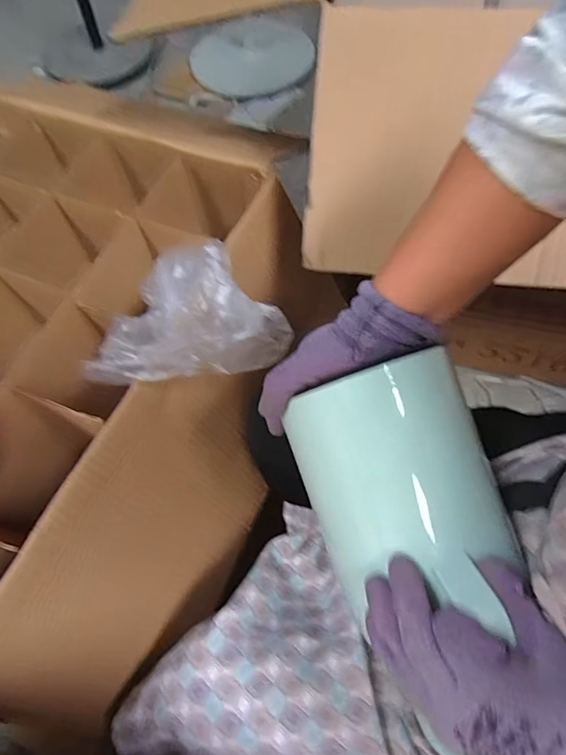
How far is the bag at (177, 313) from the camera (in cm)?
45.9
